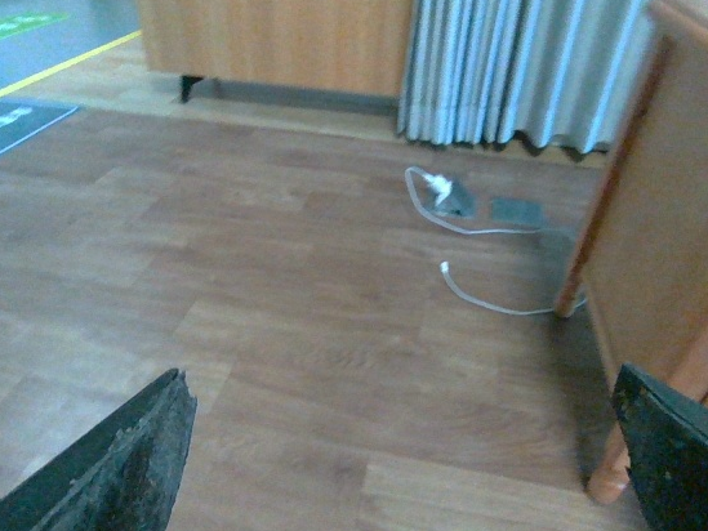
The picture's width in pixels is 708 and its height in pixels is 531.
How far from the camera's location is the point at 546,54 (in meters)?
1.390

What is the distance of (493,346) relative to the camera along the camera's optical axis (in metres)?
0.890

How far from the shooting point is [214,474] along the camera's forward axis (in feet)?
2.203

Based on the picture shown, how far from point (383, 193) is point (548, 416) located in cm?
71.6

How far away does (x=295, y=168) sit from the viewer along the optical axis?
4.646 ft

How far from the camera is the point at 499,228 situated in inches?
47.33

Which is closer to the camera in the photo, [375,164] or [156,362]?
[156,362]

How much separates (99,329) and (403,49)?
1.140 metres

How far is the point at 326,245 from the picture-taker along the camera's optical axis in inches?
44.09

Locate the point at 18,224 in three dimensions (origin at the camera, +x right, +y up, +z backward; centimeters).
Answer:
(-75.5, 9.1, -114.5)

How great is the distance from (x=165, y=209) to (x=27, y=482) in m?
1.228

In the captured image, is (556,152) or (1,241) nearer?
(1,241)

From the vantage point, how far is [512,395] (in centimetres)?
80.1

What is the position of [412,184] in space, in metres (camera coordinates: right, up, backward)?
(0.151, 0.209, -1.354)

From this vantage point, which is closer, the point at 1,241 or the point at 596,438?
the point at 596,438

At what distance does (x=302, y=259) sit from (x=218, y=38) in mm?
938

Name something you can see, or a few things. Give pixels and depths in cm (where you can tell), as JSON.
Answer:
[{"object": "curtain", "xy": [503, 48], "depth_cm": 136.9}, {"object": "white cable", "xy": [470, 232]}, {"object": "floor", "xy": [259, 344], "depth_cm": 87.4}]

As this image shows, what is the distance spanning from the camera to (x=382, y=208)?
125.9 centimetres
